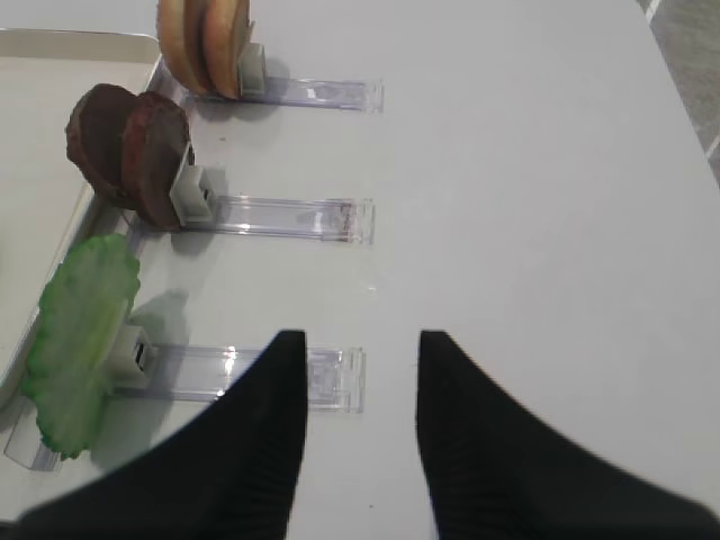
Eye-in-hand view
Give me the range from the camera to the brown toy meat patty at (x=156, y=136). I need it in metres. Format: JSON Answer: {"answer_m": 0.347}
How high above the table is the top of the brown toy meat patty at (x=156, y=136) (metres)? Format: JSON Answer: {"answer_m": 0.095}
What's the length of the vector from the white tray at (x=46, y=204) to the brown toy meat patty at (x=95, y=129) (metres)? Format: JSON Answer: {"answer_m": 0.097}
